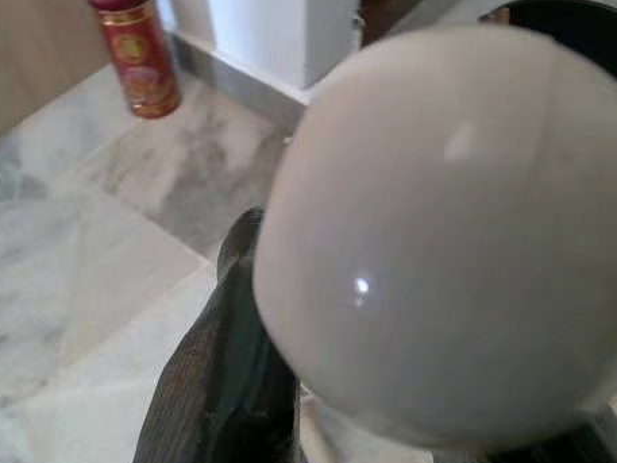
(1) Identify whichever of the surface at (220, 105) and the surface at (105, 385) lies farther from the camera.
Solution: The surface at (220, 105).
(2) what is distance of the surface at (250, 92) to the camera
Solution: 40.6 in.
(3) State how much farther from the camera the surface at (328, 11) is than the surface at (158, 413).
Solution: 31.4 in.
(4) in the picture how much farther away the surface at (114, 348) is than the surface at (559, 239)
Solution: 29.6 in.
